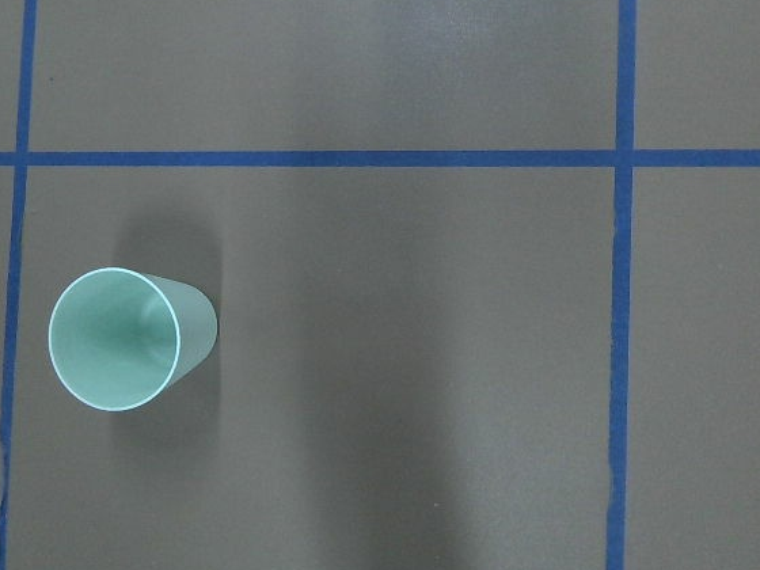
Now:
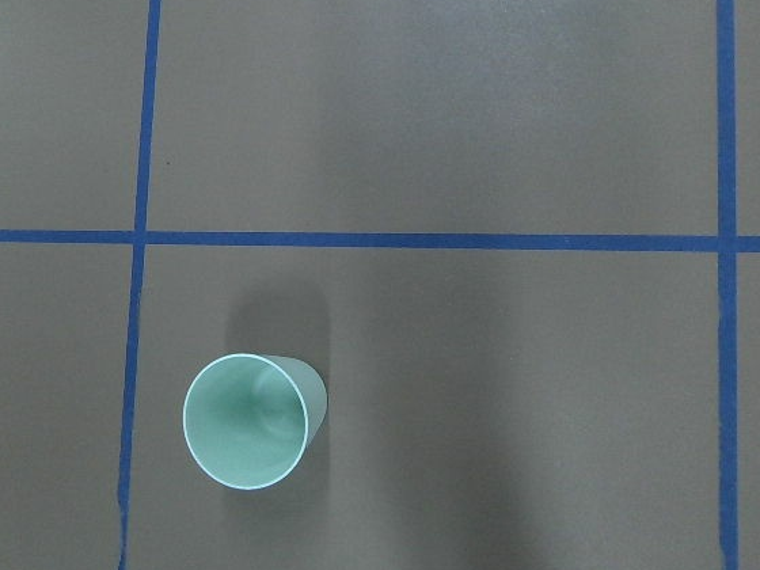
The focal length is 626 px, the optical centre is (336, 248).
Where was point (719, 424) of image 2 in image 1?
[612, 341]
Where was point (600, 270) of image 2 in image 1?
[498, 187]
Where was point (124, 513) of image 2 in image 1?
[6, 450]
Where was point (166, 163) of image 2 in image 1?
[50, 78]
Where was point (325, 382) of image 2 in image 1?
[215, 307]
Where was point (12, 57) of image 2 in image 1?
out of view
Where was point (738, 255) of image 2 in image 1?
[634, 170]
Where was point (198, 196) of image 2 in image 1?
[84, 112]
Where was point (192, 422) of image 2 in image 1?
[59, 341]
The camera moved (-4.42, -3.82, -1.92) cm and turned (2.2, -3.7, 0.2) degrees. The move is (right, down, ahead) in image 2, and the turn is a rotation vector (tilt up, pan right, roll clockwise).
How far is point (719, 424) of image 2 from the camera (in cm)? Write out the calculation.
Match in image 1: (612, 341)
Lens distortion: small
Without the rotation = (612, 341) rotated by (-2.2, 3.7, -0.2) degrees = (664, 368)
Parallax in y = 368 - 424 = -56 px
Pixels from centre = 368 - 248 = 120 px
Depth = (focal length · move down - pixels from centre · move ahead) / parallax = (626 · (-3.82) - 120 · (-1.92)) / (-56) = (-2391.32 - (-230.4)) / (-56) = -2160.92 / (-56) = 38.6 cm
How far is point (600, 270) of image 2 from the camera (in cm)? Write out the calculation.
Match in image 1: (498, 187)
Lens distortion: small
Without the rotation = (498, 187) rotated by (-2.2, 3.7, -0.2) degrees = (541, 210)
Parallax in y = 210 - 270 = -60 px
Pixels from centre = 210 - 248 = -38 px
Depth = (focal length · move down - pixels from centre · move ahead) / parallax = (626 · (-3.82) - (-38) · (-1.92)) / (-60) = (-2391.32 - 72.96) / (-60) = -2464.28 / (-60) = 41.1 cm
